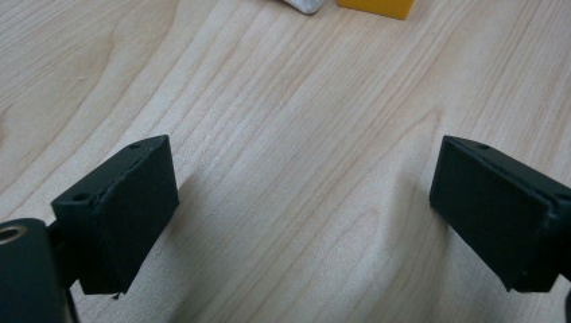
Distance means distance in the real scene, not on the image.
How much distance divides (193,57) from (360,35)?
72 mm

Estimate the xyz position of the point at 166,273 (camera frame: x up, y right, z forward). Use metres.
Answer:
(-0.034, -0.036, 0.088)

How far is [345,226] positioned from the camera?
9.5cm

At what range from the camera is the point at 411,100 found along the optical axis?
114 millimetres

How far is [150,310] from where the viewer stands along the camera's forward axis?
84 millimetres

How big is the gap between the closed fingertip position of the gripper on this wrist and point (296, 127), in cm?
0.8

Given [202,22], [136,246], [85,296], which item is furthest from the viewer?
[202,22]

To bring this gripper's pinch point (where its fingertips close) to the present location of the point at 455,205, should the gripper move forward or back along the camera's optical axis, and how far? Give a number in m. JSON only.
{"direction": "back", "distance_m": 0.033}

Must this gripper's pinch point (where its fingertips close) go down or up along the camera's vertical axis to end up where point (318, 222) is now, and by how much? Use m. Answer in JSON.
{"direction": "down", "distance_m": 0.024}

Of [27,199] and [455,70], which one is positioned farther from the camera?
[455,70]

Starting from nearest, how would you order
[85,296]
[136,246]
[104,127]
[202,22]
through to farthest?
1. [136,246]
2. [85,296]
3. [104,127]
4. [202,22]

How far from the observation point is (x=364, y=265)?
9.0cm

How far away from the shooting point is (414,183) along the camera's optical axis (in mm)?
101

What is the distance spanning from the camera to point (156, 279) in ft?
0.288

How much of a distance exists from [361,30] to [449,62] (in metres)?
0.039

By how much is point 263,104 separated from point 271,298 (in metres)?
0.068

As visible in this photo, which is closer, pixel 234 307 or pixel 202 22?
pixel 234 307

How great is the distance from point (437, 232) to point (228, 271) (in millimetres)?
68

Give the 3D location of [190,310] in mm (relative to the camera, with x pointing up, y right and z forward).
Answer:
(-43, -28, 85)

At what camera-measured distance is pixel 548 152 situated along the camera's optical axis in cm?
10.6

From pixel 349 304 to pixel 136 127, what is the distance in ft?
0.311

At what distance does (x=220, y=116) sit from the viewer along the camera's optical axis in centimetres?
11.0

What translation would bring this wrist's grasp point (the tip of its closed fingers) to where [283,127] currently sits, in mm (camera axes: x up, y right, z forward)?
(8, -6, 1)

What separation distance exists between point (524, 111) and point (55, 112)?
0.180m

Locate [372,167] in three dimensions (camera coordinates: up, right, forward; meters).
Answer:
(-0.002, 0.030, 0.103)

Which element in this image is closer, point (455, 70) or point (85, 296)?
point (85, 296)

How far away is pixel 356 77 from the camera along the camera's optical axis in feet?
0.387
